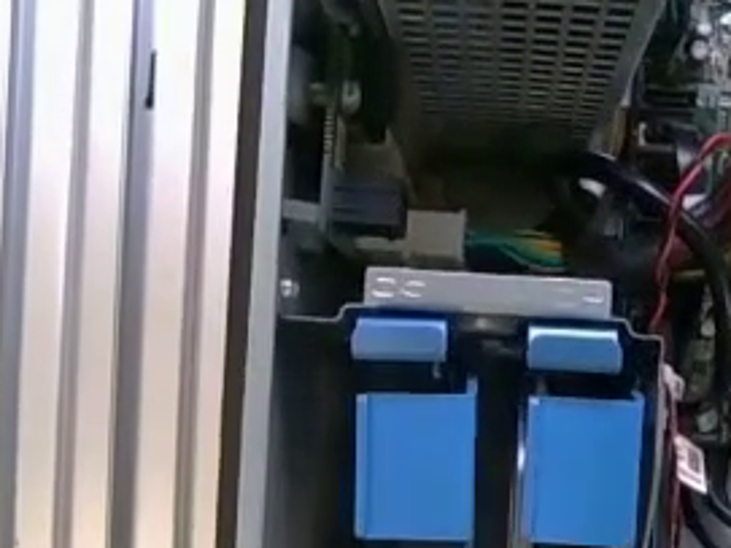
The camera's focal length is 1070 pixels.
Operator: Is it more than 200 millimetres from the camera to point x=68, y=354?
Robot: Yes
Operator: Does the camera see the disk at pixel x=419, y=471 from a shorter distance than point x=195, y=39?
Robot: Yes
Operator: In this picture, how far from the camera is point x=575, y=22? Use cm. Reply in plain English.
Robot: The estimated depth of point x=575, y=22 from the camera is 20.6 centimetres.
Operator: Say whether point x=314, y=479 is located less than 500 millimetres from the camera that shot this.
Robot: Yes
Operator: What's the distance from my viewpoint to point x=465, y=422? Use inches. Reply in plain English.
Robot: Point x=465, y=422 has a depth from the camera of 7.4 inches.
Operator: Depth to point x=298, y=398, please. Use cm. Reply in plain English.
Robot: Measured from the camera, point x=298, y=398 is 19.9 centimetres away.
